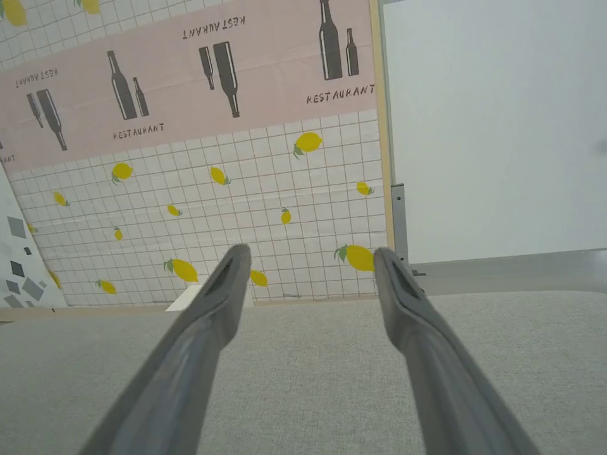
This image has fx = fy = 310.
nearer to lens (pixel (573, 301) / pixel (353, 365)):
Pixel (353, 365)
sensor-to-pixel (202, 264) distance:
1.03 metres
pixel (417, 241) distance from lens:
1.07 metres
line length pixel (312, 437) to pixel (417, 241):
0.91 metres
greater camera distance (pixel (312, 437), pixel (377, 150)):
Pixel (377, 150)
